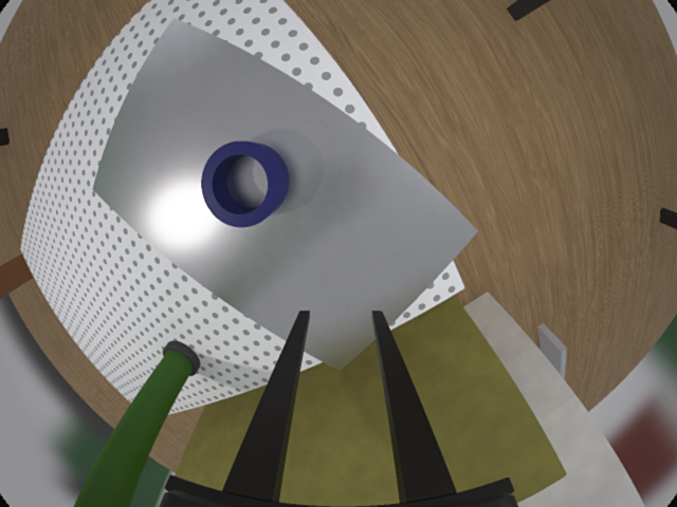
In this picture, how far from the camera is the point at column 207, row 469? Use a full sentence.
Answer: Along the camera's viewing axis, the point at column 207, row 469 is 52.7cm out.
Judge whether the point at column 483, row 273 lies more than 300cm away from the camera.
Answer: No.
How much distance separates the camera from the point at column 359, row 239? Use a full sentence.
Answer: Along the camera's viewing axis, the point at column 359, row 239 is 36.9cm out.
how far apart the point at column 331, row 208 and the point at column 359, row 239
Use a full sentence.
Answer: The distance from the point at column 331, row 208 to the point at column 359, row 239 is 5.9cm.
Camera distance of the point at column 209, row 3? Use a full sentence.
Answer: By my estimate, the point at column 209, row 3 is 23.2cm from the camera.
Estimate the camera's range to the point at column 547, row 114. Use a full sentence.
Answer: The point at column 547, row 114 lies at roughly 86.7cm from the camera.
What's the camera's distance to the point at column 175, row 179? Use a full sentence.
Answer: Relative to the camera, the point at column 175, row 179 sits at a depth of 33.5cm.
